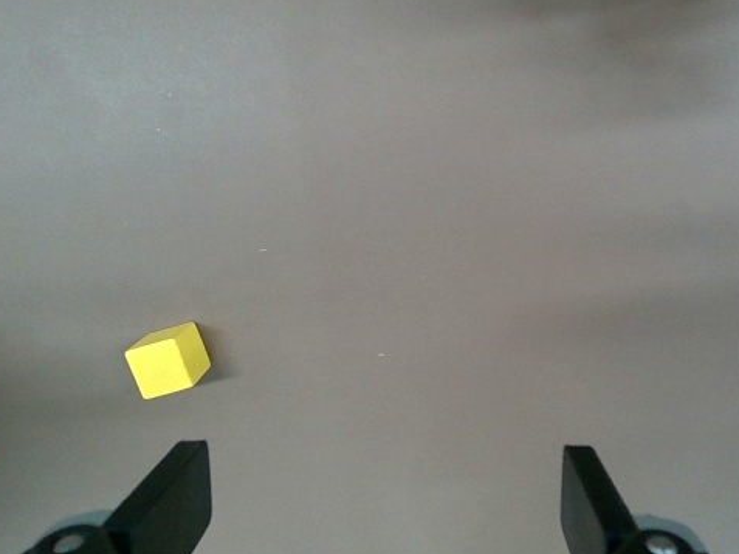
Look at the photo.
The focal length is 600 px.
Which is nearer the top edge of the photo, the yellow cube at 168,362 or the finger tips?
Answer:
The yellow cube at 168,362 is closer to the top edge than the finger tips.
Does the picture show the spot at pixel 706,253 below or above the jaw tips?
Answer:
In the picture, the spot at pixel 706,253 is above the jaw tips.
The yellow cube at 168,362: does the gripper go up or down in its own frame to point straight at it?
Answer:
Shift down.
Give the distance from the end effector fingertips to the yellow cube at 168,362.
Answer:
436mm, roughly.
